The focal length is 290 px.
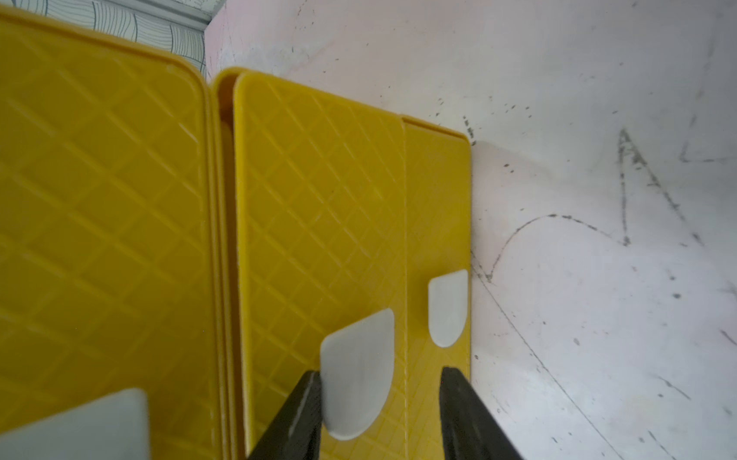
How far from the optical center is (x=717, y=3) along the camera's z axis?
0.346 ft

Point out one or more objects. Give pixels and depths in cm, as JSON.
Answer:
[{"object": "white half-oval notch", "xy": [358, 370], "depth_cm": 10.9}, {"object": "drawer", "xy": [317, 212], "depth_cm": 10.1}]

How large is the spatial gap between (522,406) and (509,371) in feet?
0.062

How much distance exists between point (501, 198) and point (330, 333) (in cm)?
12.8

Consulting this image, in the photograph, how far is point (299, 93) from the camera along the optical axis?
9.3 centimetres

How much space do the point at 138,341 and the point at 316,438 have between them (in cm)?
5.4

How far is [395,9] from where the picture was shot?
0.222 meters

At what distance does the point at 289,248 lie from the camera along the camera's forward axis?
0.310ft

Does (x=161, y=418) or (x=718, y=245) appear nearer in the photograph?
(x=161, y=418)

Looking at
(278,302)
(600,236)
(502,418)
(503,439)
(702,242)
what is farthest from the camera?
(502,418)

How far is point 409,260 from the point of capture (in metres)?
0.138

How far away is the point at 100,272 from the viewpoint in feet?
0.230

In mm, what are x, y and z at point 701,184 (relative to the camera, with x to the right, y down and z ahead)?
(136, -17, 113)

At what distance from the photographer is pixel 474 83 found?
0.181 meters

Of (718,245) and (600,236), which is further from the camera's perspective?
(600,236)

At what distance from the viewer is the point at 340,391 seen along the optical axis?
0.340 feet

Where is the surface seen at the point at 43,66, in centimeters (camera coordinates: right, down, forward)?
(-6.8, -3.2, 6.2)

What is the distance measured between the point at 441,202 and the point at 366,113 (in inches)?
2.75
